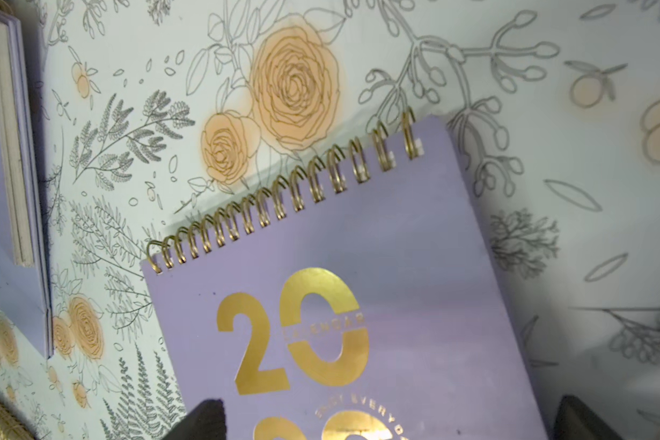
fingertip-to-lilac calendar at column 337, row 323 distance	0.03 meters
